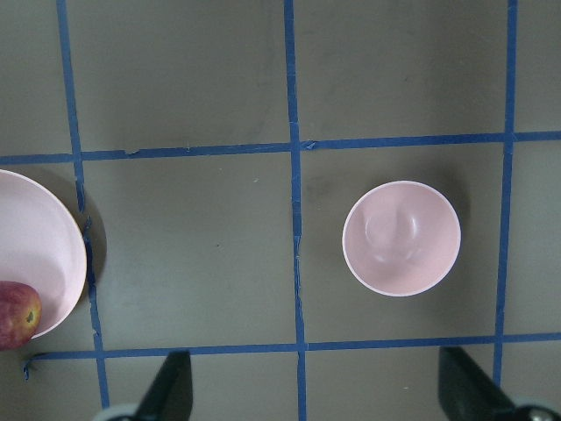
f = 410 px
1. To extend this photo's scene beyond the gripper, continuing away from the apple, should I add canvas on the left or right edge?
right
2. Suppose the small pink bowl seen at (401, 234) gets bumped rightward in the photo. Does that move it toward the centre?
no
3. If the camera turned toward the apple and badly overshot, from which edge of the view would the apple leave, left or right?
right
4. If you counted objects on each side of the photo's vertical midline, which side's count, right or left, would include the small pink bowl seen at (401, 234)?
right
